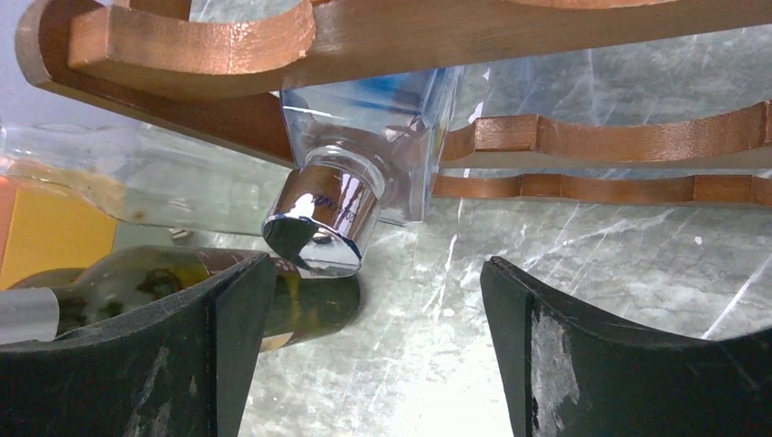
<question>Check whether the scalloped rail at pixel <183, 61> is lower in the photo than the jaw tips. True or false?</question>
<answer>False.</answer>
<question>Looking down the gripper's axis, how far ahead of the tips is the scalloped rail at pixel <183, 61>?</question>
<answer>The scalloped rail at pixel <183, 61> is 0.023m ahead.</answer>
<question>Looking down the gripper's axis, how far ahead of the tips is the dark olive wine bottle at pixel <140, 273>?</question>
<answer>The dark olive wine bottle at pixel <140, 273> is 0.027m ahead.</answer>
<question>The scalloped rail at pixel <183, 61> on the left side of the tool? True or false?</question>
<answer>true</answer>
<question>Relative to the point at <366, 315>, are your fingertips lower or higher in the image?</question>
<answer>In the image, the fingertips appear higher than the point at <366, 315>.</answer>
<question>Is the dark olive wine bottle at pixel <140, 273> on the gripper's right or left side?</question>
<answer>Confirmed: left.</answer>
